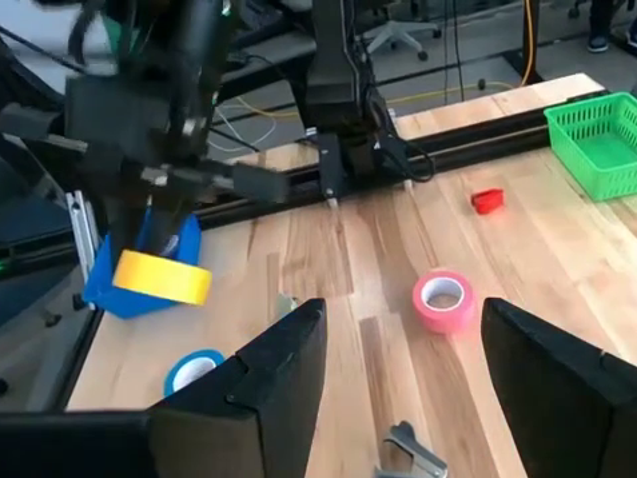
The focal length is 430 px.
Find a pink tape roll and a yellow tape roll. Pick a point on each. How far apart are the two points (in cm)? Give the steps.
Pink tape roll: pixel (444, 282), depth ≈ 44.8 cm
Yellow tape roll: pixel (155, 275), depth ≈ 28.2 cm
Gap across the image ≈ 21.8 cm
Depth gap = 44.8 − 28.2 = 16.6 cm
Straight-line distance = √(gap across the image² + depth gap²) = √(21.8² + 16.6²) = 27.4 cm
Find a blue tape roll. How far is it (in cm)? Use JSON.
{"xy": [206, 354], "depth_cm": 43.6}
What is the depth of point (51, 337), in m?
1.518
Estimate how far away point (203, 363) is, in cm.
43.2
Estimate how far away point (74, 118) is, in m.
0.242
